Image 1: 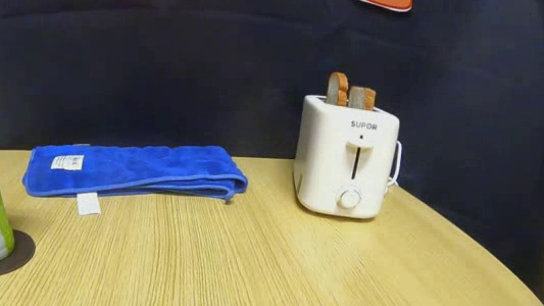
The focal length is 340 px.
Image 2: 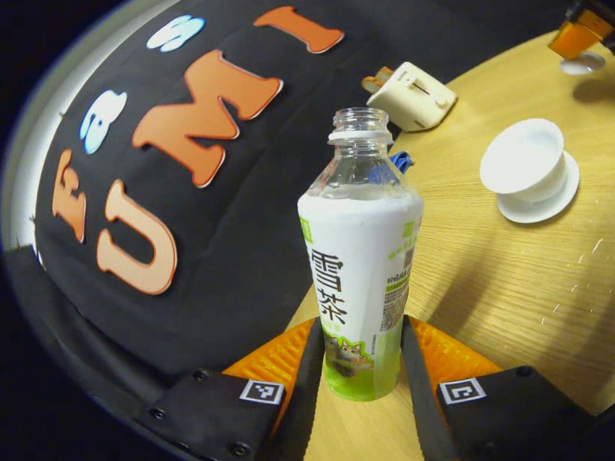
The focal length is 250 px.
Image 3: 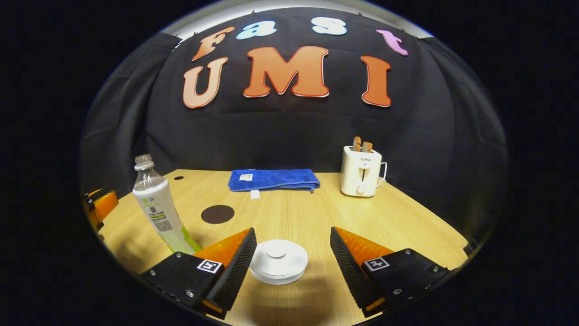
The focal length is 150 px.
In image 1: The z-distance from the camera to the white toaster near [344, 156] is 438 mm.
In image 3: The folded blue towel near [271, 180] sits 535 mm from the camera.
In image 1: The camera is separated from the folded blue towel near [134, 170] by 456 mm.
